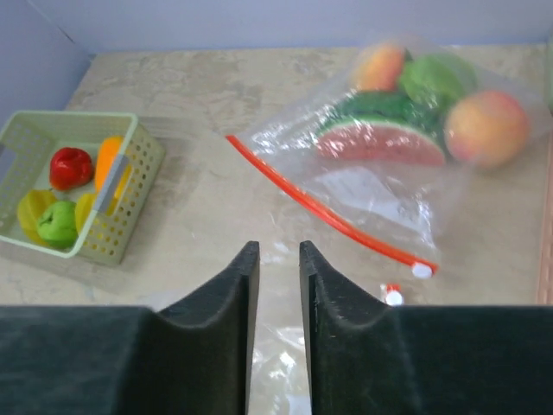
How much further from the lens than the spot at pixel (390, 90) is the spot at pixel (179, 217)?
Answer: approximately 11.6 cm
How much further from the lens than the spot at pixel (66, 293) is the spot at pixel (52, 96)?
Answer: approximately 19.6 cm
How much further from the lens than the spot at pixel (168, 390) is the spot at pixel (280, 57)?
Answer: approximately 49.4 cm
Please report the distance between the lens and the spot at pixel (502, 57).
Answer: approximately 40.6 cm
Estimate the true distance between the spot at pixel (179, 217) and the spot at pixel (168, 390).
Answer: approximately 46.1 cm
